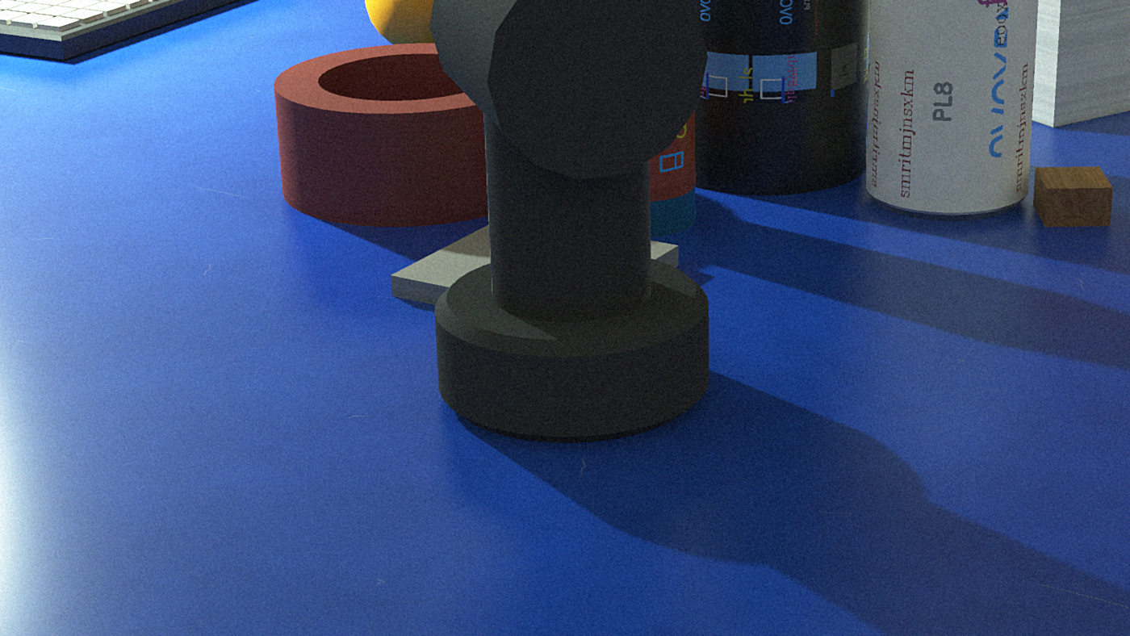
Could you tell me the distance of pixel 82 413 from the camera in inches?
27.40

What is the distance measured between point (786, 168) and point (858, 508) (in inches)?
11.43

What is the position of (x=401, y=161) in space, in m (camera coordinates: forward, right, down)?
(0.851, -0.066, -0.063)

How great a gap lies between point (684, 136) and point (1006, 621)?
326 mm

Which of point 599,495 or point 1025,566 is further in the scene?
point 599,495

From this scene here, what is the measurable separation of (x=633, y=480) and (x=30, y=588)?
179 mm

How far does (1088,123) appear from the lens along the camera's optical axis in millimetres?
969

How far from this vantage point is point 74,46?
1131 mm

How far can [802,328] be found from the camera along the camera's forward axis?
0.747 m

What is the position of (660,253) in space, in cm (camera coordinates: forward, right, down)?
(80.0, 3.6, -2.5)

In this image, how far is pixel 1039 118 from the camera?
969 millimetres

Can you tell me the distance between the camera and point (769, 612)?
561 mm

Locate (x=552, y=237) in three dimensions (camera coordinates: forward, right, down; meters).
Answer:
(0.655, -0.004, -0.025)

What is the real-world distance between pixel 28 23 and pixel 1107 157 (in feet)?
1.900

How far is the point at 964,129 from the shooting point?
0.830 meters

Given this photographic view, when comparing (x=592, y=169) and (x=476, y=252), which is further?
(x=476, y=252)

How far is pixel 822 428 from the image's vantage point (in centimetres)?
66.8

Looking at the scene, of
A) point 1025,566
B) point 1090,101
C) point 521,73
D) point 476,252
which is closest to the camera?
point 1025,566

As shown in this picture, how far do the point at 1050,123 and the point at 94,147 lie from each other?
1.444 ft

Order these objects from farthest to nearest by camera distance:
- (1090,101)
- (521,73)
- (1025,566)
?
(1090,101) > (521,73) > (1025,566)

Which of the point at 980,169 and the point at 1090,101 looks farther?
the point at 1090,101

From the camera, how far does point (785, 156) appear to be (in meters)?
0.879

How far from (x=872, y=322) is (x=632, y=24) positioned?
179 millimetres
